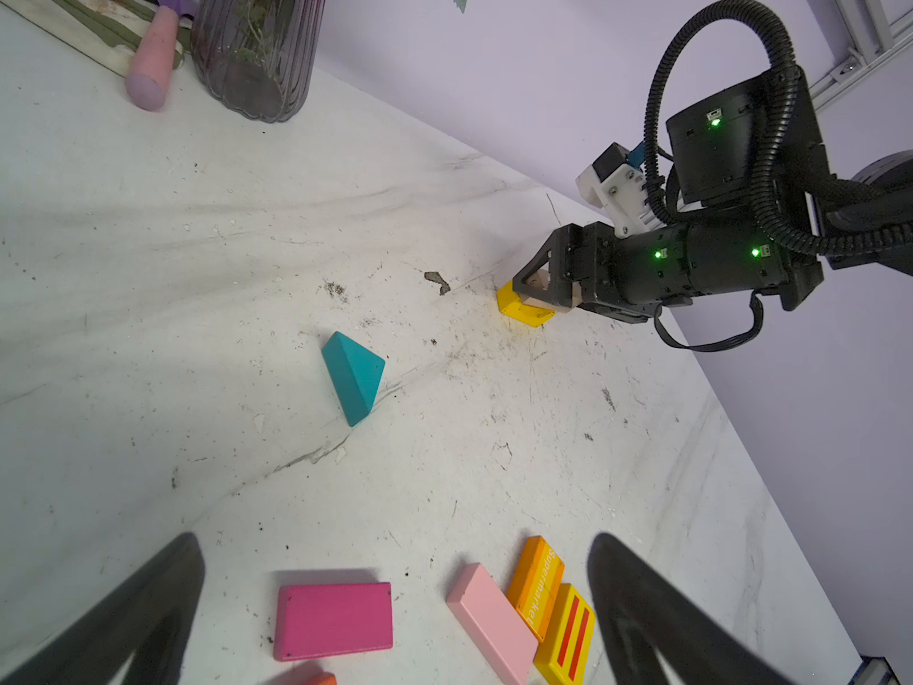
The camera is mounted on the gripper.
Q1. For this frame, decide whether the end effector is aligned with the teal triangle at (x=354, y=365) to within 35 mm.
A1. No

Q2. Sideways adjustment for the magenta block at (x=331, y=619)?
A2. Left by 34 mm

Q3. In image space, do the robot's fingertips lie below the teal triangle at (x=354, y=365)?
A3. Yes

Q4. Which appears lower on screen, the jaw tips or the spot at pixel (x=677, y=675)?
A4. The spot at pixel (x=677, y=675)

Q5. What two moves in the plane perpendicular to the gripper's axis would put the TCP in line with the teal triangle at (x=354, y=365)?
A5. Left by 28 mm, down by 44 mm

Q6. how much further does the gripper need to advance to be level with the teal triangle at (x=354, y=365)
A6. Roughly 163 mm

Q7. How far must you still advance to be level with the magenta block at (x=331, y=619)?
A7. Roughly 55 mm

